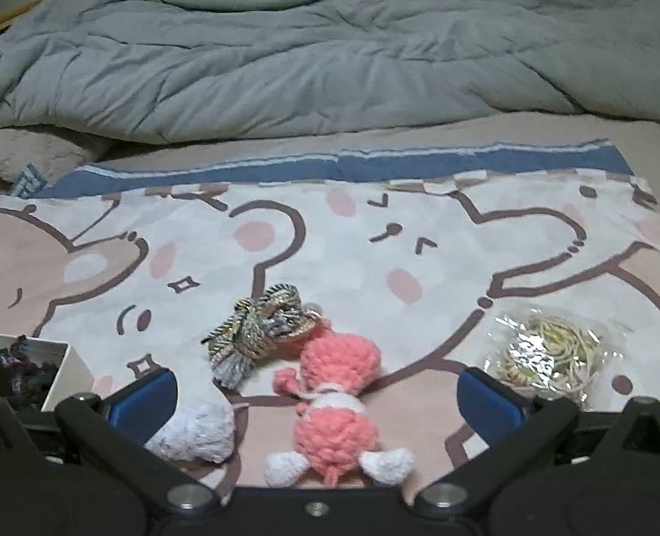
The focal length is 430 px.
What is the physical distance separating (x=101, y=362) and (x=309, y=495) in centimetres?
37.9

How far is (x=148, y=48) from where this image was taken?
674mm

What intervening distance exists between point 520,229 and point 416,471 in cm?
27.9

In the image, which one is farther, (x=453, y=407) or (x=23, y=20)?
(x=23, y=20)

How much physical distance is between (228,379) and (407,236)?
23.2cm

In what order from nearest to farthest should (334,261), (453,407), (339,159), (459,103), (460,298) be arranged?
(453,407), (460,298), (334,261), (339,159), (459,103)

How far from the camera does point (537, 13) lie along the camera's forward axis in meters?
0.651

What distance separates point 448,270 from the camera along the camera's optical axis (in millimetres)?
407

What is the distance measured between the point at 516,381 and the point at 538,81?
539mm

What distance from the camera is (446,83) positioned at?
0.626 m

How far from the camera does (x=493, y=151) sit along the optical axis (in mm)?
552

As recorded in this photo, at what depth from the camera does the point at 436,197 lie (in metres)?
0.480

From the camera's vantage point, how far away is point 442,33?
0.629 m

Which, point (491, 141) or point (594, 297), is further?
point (491, 141)

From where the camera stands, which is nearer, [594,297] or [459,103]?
[594,297]

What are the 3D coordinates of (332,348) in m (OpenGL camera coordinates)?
(0.002, -0.058, -0.310)

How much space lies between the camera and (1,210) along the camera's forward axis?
53.1 cm

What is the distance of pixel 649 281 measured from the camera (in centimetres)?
34.0

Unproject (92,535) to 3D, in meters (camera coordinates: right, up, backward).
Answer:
(-0.031, -0.035, -0.043)

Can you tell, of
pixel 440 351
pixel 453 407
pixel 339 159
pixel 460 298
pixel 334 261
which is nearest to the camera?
pixel 453 407

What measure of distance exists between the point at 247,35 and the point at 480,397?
31.21 inches

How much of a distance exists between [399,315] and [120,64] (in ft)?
2.081

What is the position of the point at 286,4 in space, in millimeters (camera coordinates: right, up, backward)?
(-91, 566, -811)
